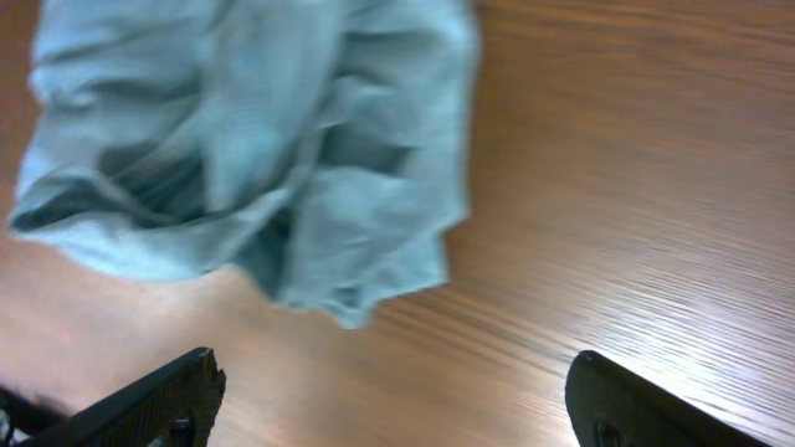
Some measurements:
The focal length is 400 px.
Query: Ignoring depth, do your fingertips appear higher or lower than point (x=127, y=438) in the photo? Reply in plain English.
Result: The fingertips are higher in the photo.
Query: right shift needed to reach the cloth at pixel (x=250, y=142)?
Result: nope
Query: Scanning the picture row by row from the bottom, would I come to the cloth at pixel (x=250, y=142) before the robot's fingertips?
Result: Nope.
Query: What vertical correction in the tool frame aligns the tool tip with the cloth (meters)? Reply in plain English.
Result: About 0.033 m up.
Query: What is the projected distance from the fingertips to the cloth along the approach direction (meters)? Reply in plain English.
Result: 0.089 m in the pointing direction.
